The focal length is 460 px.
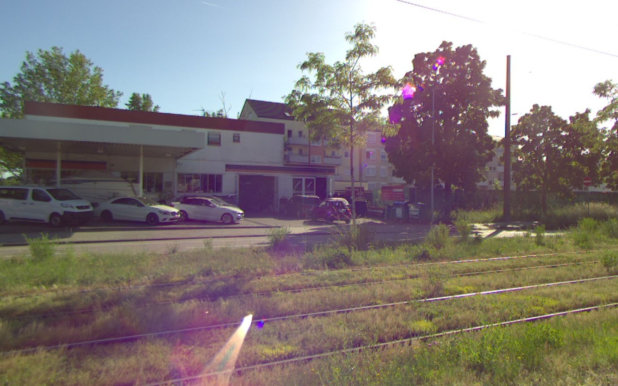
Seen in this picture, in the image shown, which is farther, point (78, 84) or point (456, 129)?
point (78, 84)

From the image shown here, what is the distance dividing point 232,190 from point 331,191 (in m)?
8.84

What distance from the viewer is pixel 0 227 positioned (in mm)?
22305

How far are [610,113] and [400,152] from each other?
17970mm

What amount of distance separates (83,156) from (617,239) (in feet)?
107

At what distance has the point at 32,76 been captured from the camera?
5662 cm

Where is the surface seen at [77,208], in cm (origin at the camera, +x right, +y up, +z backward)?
(-1133, -75, -2347)

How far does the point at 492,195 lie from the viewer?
39.4 metres

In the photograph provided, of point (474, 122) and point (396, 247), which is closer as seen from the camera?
point (396, 247)

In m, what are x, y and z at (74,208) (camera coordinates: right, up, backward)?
(-11.44, -0.75, -23.33)

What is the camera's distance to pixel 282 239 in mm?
12646

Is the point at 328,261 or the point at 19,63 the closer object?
the point at 328,261

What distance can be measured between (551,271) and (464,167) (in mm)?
21338

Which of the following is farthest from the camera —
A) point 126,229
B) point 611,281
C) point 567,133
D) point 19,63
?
point 19,63

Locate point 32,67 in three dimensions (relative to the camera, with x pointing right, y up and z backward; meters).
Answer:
(-33.02, 14.48, -57.33)

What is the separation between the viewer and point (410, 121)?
30877 millimetres

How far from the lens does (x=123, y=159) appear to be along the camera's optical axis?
3448 centimetres

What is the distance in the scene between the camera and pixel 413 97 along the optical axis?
1312 inches

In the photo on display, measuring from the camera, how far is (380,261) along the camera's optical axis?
421 inches

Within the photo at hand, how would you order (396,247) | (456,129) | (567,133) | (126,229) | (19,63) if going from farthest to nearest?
(19,63) > (567,133) > (456,129) > (126,229) > (396,247)

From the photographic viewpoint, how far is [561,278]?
792 centimetres

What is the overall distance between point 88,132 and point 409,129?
19361mm

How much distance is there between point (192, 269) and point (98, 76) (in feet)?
187
